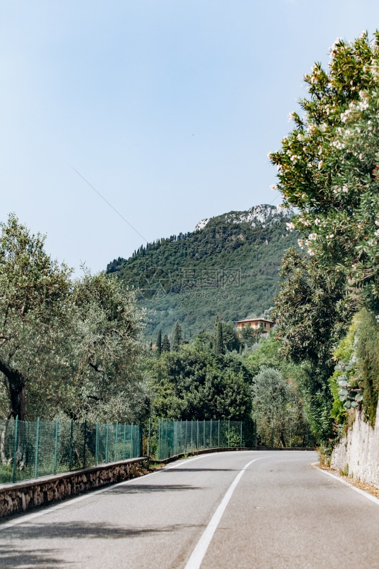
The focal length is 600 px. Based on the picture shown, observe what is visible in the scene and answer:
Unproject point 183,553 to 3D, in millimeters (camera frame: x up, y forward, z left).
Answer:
(-2863, 6367, 64)

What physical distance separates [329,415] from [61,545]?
842 inches

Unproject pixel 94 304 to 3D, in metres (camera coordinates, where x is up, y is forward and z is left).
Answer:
(-0.92, 28.11, 4.48)

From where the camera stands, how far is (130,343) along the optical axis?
27.6m

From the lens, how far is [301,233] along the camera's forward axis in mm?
15484

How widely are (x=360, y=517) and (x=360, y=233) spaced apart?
19.8 ft

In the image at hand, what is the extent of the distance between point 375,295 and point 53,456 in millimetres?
7876

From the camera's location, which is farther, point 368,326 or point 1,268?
point 1,268

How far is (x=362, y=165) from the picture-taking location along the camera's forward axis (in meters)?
13.1

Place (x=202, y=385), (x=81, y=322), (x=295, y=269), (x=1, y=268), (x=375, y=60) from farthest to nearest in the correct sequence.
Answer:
(x=202, y=385)
(x=295, y=269)
(x=81, y=322)
(x=1, y=268)
(x=375, y=60)

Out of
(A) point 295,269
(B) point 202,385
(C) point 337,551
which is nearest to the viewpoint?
(C) point 337,551

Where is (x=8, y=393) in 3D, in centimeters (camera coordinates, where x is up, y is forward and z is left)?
(-383, 2102, 635)

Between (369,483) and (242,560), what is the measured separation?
10.5 metres

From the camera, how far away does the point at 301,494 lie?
13219 millimetres

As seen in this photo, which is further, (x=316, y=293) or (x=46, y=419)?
(x=316, y=293)

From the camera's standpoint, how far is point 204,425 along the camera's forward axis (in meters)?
46.2

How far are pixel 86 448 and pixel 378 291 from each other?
8.25 meters

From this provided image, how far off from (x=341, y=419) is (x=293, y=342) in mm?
8937

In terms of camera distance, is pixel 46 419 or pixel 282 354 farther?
pixel 282 354

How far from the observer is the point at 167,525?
27.5 feet

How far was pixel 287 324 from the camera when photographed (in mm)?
31469

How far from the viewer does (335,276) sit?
14570 mm

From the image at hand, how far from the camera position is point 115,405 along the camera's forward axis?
88.5ft
